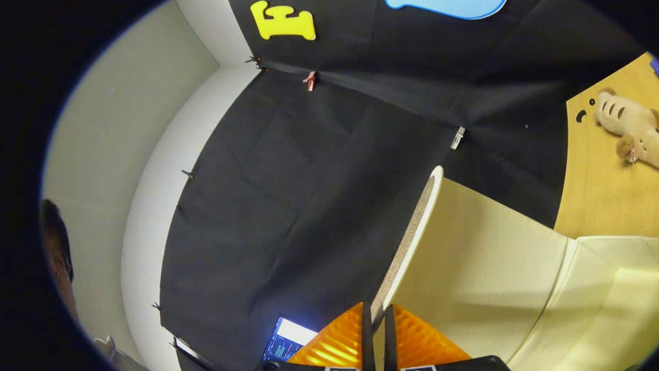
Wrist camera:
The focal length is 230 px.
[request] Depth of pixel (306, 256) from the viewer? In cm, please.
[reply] 84.4
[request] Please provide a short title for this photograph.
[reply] Orange gripper beside a cream bin
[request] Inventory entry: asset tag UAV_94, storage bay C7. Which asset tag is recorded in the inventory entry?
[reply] UAV_94
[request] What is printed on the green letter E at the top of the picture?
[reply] The letter E is yellow rather than green, and no print is visible on it.
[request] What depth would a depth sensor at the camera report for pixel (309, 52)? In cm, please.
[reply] 93.8
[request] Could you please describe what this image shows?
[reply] A fisheye view shows an orange gripper at the edge of a cream container, with black fabric behind it, a yellow letter E above, a lit screen below and a plush toy on a wooden surface to the right.
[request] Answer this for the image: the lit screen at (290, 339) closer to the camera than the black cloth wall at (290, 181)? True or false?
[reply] true
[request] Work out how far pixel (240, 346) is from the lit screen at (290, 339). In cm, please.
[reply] 44.0
